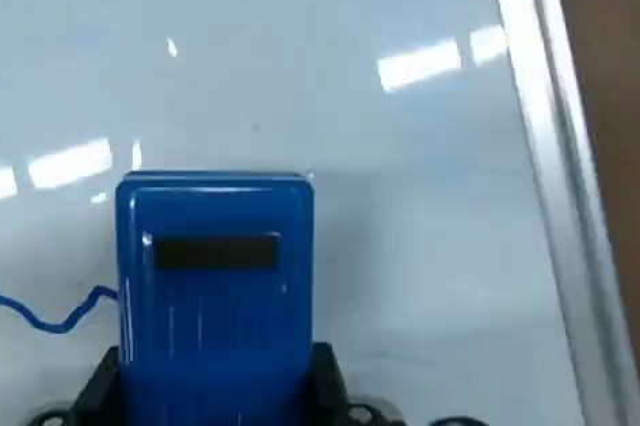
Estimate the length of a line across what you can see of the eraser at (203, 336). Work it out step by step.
True span ≈ 4.7 cm
Endpoints: (121, 336), (311, 336)
Span in the image = 311 - 121 = 190 px
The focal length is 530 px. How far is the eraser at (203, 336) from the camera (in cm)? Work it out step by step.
Depth = focal length · true span / span in the image = 530 · 4.7 / 190 = 13.1 cm
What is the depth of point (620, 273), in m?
0.169
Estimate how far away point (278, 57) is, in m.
0.174
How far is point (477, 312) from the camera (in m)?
0.167
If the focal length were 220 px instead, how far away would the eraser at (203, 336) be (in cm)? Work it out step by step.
Depth = focal length · true span / span in the image = 220 · 4.7 / 190 = 5.4 cm
